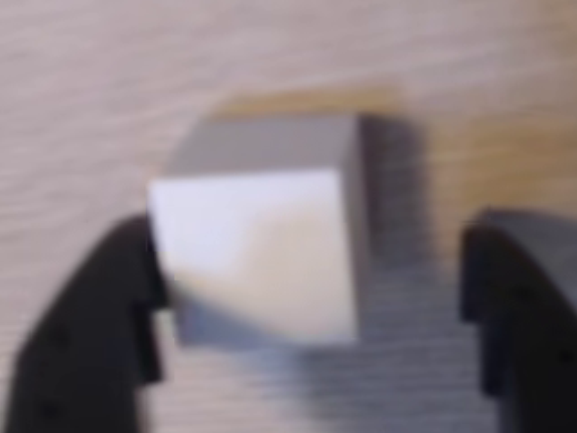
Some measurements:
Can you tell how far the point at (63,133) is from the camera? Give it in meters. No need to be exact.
0.15m
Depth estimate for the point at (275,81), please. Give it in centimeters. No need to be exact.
14cm
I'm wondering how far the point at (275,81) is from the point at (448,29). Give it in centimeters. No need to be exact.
3cm
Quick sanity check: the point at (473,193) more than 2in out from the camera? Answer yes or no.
yes
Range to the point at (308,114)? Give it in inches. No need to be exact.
6in
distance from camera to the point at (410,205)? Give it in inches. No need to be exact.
6in
